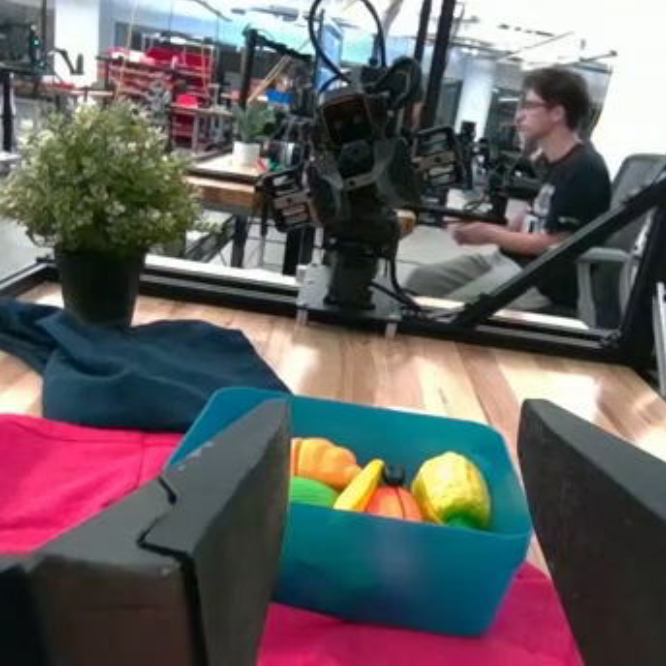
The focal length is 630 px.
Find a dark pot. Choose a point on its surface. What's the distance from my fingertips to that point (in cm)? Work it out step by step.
Where the fingertips would meet: at (418, 433), depth ≈ 11.0 cm
Dark pot: at (99, 275), depth ≈ 60.7 cm
Ahead = object depth - fingertip depth = 60.7 - 11.0 = 49.7 cm
Right of the fingertips ≈ -26.3 cm
Down from the fingertips ≈ -6.5 cm
Total distance = sqrt(ahead^2 + right^2 + down^2) = sqrt(49.7^2 + (-26.3)^2 + (-6.5)^2) = 56.6 cm
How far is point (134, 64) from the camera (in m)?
4.768
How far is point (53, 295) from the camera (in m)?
0.714
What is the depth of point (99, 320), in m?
0.631
